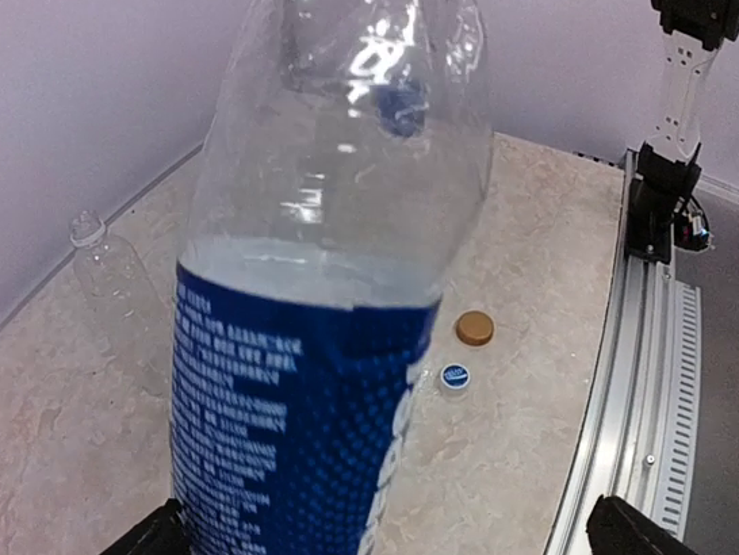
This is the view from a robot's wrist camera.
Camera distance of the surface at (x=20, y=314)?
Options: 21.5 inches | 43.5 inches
21.5 inches

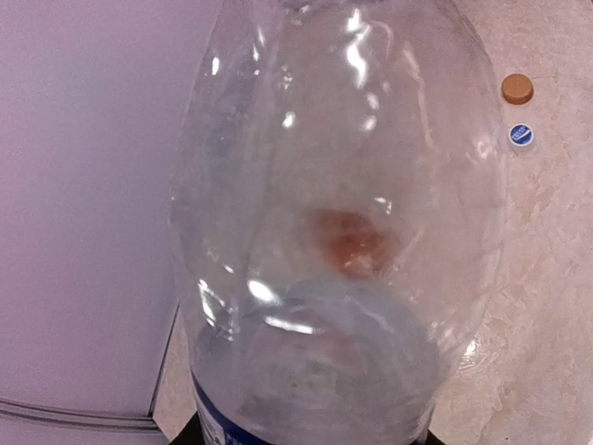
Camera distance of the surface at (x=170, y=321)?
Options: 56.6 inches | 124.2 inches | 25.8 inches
25.8 inches

